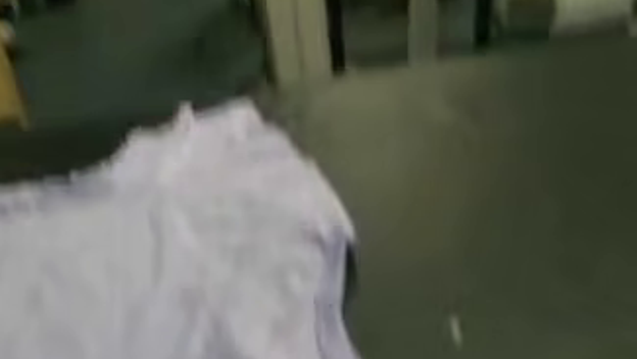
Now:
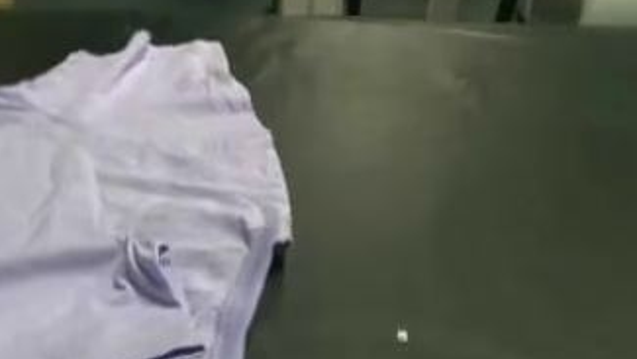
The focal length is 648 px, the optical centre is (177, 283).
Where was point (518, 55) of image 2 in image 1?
[502, 79]
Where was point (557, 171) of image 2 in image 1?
[558, 173]
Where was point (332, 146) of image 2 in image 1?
[359, 190]
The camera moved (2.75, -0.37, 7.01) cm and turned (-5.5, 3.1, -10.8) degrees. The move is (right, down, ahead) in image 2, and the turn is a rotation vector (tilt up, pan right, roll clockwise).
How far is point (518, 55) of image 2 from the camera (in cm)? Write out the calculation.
In image 1: (502, 79)
Lens distortion: small
Without the rotation = (502, 79) rotated by (5.5, -3.1, 10.8) degrees = (506, 78)
Parallax in y = 78 − 55 = 23 px
Pixels from centre = 78 − 283 = -205 px
Depth = (focal length × move down − pixels from centre × move ahead) ÷ parallax = (648 × (-0.37) − (-205) × 7.01) ÷ 23 = (-239.76 − (-1437.05)) ÷ 23 = 1197.29 ÷ 23 = 52.1 cm
